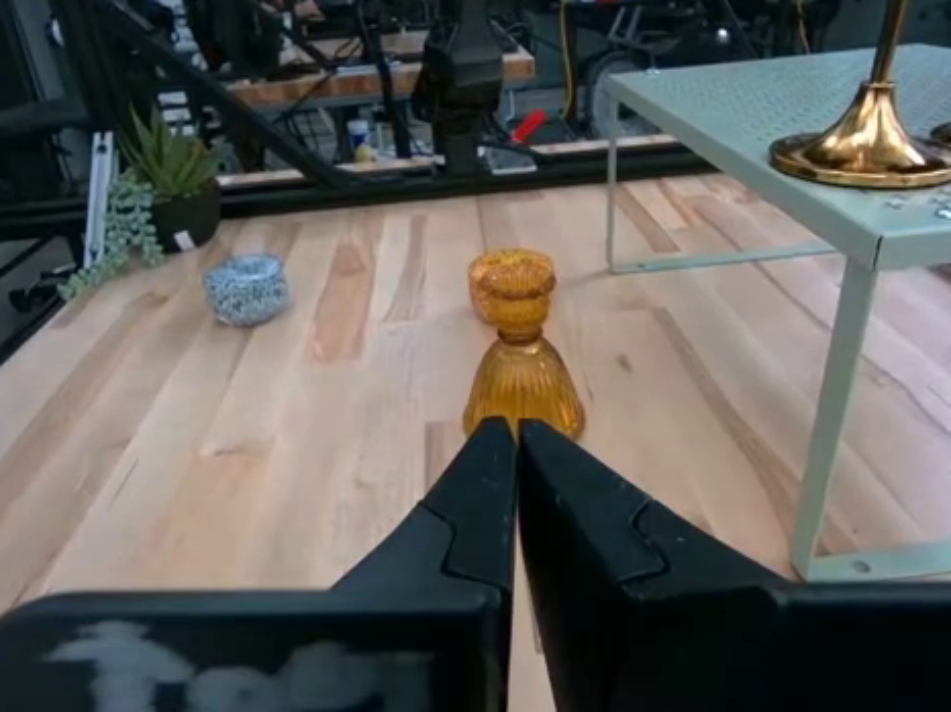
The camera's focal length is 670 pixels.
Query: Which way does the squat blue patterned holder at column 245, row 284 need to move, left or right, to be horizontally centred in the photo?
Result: Right
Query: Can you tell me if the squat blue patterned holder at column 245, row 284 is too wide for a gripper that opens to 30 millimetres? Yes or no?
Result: Yes
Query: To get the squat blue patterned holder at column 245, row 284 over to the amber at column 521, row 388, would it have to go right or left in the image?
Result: Right
